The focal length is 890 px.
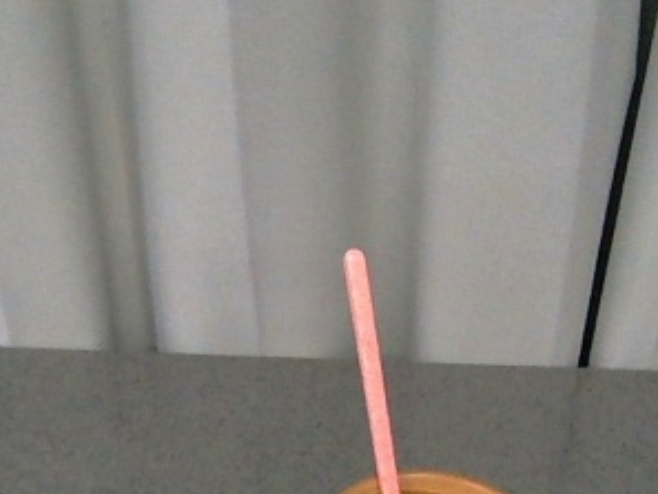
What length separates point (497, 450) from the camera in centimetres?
55.7

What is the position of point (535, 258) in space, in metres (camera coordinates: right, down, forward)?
(0.139, 0.008, 0.609)

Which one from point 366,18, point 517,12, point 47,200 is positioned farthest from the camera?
point 47,200

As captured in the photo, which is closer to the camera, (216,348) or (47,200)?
(47,200)

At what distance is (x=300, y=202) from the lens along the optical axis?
1.980 ft

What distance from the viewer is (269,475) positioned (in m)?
0.529

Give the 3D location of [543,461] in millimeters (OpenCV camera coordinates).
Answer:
(134, 135, 549)

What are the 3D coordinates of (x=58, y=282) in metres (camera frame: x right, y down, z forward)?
(-0.199, 0.026, 0.640)

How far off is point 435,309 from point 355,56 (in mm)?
186

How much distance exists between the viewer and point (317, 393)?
2.013 feet

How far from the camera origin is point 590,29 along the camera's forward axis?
530 millimetres

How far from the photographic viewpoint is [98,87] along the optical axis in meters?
0.607

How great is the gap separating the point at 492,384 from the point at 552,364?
54 millimetres

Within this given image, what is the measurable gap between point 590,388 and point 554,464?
3.71 inches

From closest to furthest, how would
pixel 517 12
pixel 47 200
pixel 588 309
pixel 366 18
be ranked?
pixel 517 12 < pixel 366 18 < pixel 47 200 < pixel 588 309

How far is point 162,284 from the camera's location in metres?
0.650

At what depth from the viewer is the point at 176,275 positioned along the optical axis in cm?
63.9

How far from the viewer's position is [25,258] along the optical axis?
2.058 ft

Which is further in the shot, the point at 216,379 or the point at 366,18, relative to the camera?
the point at 216,379

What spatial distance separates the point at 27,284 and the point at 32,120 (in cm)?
12.9

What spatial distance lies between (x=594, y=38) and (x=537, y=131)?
64 mm

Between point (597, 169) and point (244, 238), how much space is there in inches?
9.34

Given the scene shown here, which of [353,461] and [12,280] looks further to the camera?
[12,280]
